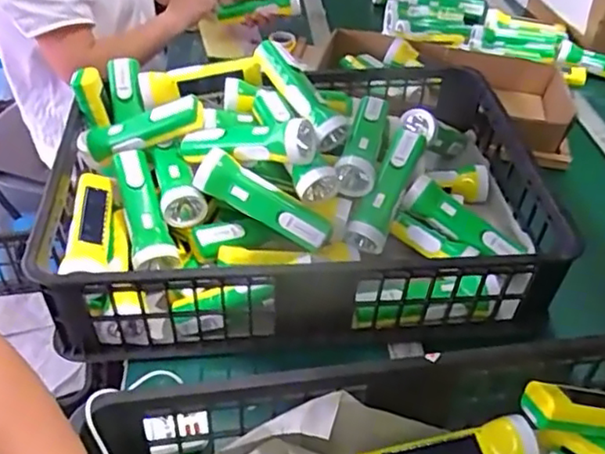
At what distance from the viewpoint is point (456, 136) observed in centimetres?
95.6

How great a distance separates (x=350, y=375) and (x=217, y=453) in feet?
0.477

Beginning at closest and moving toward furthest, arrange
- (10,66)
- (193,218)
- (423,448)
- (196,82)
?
1. (423,448)
2. (193,218)
3. (196,82)
4. (10,66)

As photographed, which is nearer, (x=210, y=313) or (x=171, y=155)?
(x=210, y=313)

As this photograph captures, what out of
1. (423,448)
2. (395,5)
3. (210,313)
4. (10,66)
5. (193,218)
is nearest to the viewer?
(423,448)

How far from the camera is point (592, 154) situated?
40.77 inches

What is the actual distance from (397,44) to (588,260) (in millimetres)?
495

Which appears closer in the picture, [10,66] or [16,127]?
[10,66]

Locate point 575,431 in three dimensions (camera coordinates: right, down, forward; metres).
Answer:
(0.255, 0.191, 0.577)

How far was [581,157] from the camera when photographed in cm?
104.0

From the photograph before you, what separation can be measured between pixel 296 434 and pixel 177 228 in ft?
1.060

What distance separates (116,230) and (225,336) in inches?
7.50

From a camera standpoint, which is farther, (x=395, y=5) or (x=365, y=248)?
(x=395, y=5)

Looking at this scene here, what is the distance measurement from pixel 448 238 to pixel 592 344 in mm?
243

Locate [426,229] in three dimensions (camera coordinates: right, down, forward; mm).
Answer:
(157, 3, 783)

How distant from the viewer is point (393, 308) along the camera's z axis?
0.689 meters

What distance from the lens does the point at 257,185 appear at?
0.718 metres

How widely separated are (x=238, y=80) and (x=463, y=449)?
0.533 metres

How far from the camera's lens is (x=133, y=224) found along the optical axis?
29.22 inches

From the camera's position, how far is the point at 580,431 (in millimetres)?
578

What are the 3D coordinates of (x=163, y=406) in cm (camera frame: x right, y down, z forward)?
(-11.6, 15.0, 51.6)

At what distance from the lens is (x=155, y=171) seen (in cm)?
78.0

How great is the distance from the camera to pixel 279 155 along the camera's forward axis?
712 mm
